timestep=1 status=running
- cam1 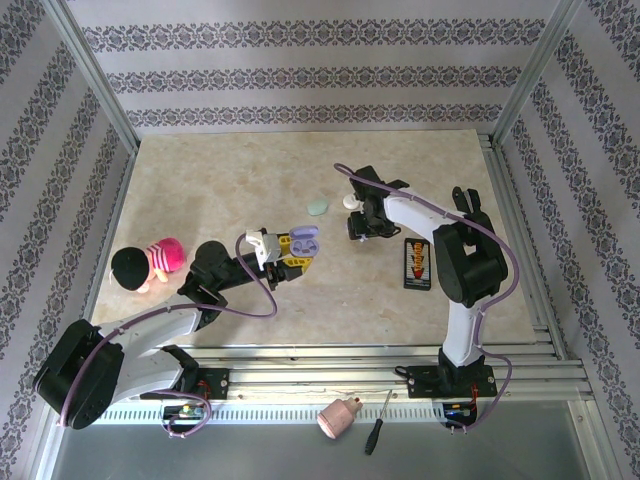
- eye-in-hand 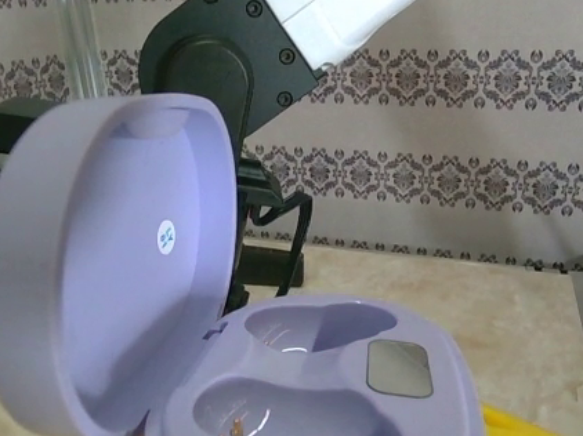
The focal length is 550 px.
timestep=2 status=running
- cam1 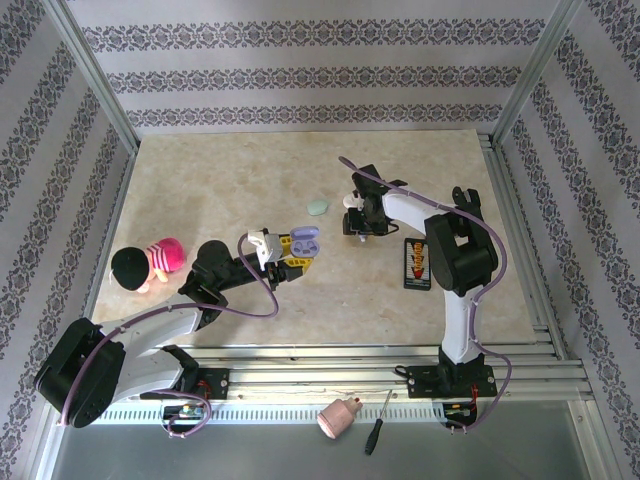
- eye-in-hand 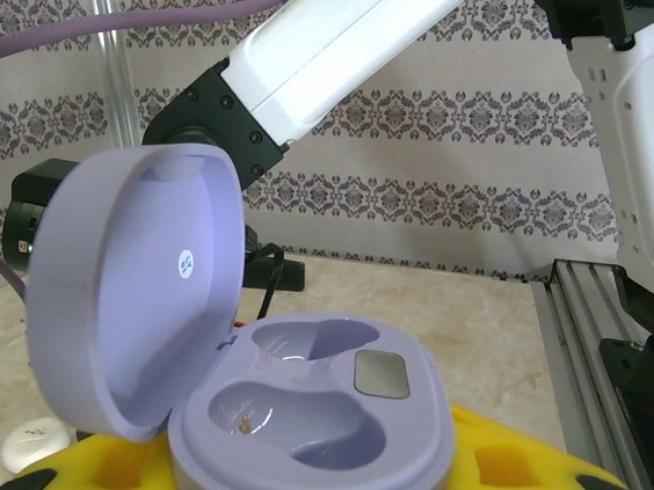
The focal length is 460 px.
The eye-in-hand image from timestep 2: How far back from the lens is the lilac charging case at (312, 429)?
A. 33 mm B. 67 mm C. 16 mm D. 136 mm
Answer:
B. 67 mm
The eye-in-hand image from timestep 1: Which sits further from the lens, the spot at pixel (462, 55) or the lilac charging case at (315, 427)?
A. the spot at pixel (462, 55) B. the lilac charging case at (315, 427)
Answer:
A. the spot at pixel (462, 55)
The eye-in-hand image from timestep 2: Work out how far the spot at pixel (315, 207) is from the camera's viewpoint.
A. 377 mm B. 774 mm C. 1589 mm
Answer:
B. 774 mm
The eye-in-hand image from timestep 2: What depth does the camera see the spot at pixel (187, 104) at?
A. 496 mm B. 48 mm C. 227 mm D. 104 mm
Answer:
C. 227 mm
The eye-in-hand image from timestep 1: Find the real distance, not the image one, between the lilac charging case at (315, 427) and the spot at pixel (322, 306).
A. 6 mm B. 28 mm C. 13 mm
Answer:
B. 28 mm
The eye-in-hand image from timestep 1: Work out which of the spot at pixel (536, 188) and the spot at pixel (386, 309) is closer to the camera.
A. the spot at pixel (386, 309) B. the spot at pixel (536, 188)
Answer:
A. the spot at pixel (386, 309)
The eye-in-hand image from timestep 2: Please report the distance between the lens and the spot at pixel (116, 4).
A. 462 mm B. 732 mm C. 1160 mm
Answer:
B. 732 mm
